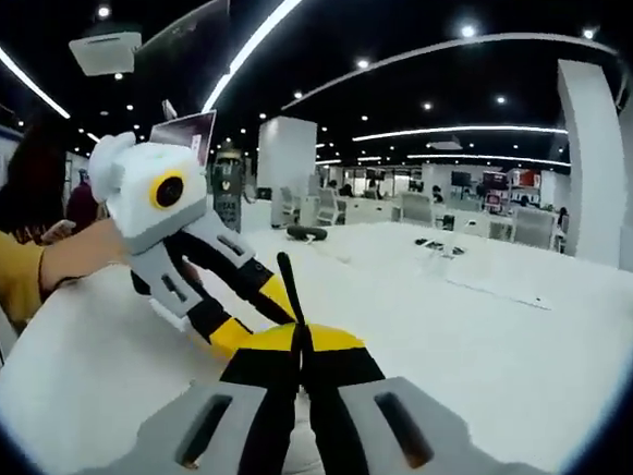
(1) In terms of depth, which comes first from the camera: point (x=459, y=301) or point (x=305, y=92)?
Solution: Point (x=459, y=301)
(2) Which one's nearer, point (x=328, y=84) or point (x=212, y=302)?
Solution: Point (x=212, y=302)
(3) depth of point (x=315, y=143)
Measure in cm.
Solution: 488.5 cm
